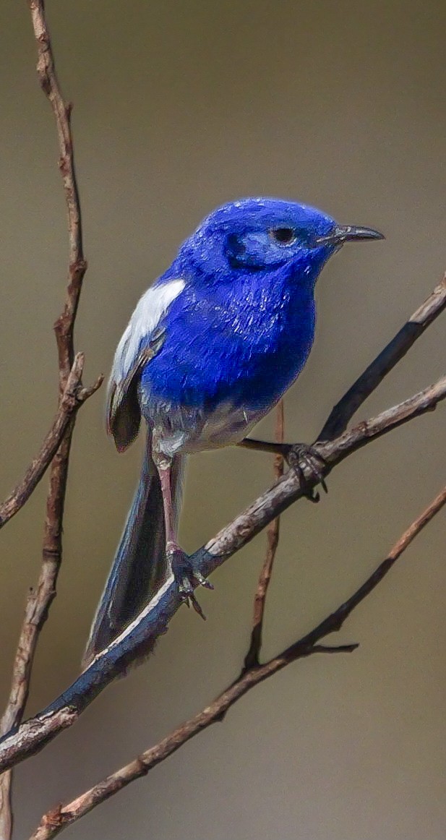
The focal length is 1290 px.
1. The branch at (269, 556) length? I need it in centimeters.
About 5.0 centimeters.
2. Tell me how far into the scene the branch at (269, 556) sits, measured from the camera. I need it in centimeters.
About 24.3 centimeters.
